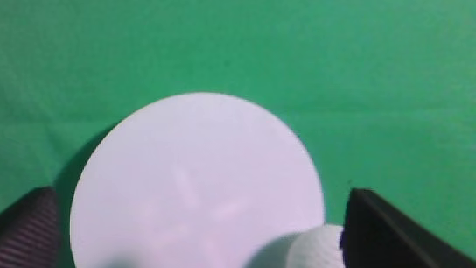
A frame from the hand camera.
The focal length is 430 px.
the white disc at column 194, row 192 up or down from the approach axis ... down
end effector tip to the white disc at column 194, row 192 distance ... 8 centimetres
